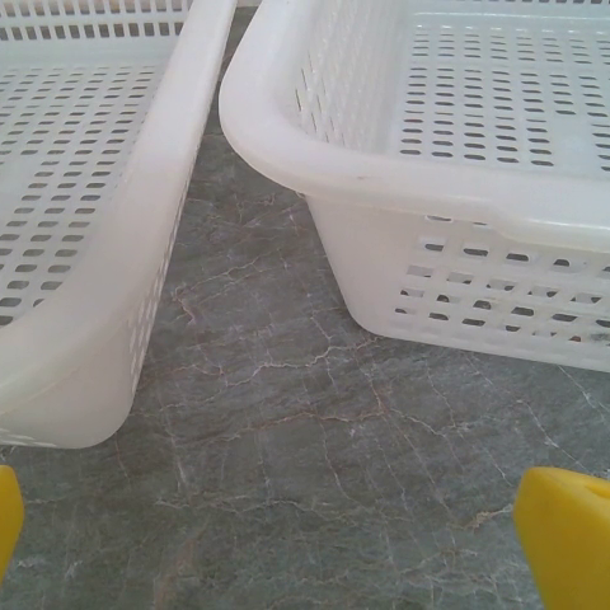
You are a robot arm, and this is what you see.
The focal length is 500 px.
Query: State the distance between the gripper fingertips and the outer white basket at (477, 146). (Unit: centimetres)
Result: 23.1
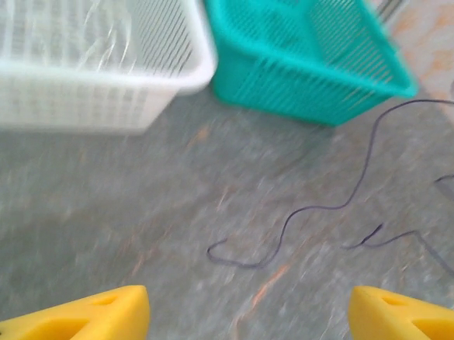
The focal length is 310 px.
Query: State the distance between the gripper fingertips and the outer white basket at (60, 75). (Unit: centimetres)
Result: 17.0
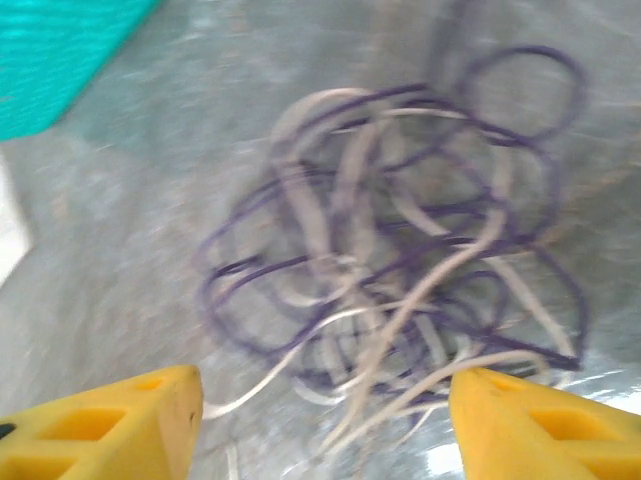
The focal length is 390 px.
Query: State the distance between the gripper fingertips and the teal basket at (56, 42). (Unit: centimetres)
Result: 19.9
